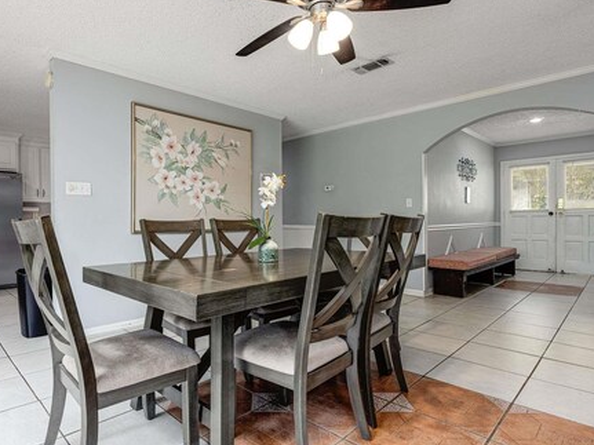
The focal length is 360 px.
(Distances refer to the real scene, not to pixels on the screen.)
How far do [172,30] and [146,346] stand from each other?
2400mm

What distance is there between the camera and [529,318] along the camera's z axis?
397 centimetres

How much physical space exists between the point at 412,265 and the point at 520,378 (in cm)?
101

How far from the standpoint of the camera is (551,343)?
10.5 ft

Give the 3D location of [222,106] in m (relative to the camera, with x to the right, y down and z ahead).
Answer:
(-0.95, -1.42, 4.37)

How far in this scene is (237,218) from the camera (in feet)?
14.4

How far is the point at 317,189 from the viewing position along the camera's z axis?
20.4 feet

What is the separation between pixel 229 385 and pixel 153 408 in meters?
0.71

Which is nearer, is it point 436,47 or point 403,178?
point 436,47

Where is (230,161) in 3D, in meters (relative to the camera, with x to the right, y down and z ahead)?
(-0.86, -0.75, 4.40)

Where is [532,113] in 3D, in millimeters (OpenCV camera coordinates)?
(3400, -1598, 5925)

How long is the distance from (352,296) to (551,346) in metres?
2.37

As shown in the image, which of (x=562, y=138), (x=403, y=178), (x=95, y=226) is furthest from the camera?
(x=562, y=138)

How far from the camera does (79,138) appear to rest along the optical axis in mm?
3046

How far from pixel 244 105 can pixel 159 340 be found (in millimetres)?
3680

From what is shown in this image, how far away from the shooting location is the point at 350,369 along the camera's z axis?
1.64 meters

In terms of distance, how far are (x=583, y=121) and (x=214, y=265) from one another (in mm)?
6938

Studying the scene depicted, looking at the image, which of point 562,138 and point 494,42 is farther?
point 562,138

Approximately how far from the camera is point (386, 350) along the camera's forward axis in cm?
258

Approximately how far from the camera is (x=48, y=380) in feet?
6.70

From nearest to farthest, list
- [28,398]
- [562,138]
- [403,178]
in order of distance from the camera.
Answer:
[28,398] < [403,178] < [562,138]

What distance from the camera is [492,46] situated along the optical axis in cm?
339

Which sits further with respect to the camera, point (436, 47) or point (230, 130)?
point (230, 130)
